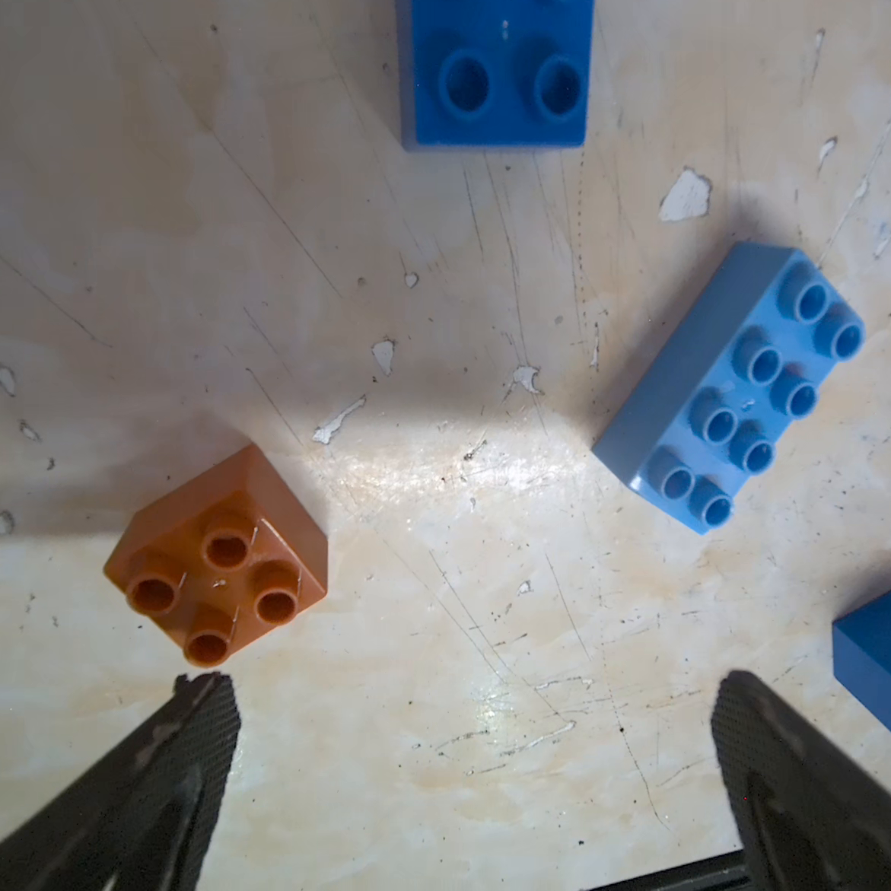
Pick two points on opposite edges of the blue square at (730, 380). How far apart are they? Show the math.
Real span ≈ 3.5 cm
Endpoints: (670, 338), (790, 423)
Apparent span = √((790 − 670)² + (423 − 338)²) = 147 px
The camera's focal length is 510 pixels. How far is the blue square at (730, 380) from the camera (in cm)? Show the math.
Depth = focal length × real span ÷ apparent span = 510 × 3.5 ÷ 147 = 12.1 cm
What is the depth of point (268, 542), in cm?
10.4
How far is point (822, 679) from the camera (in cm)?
21.0
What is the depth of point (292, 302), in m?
0.108
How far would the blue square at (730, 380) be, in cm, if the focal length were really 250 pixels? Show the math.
Depth = focal length × real span ÷ apparent span = 250 × 3.5 ÷ 147 = 6.0 cm
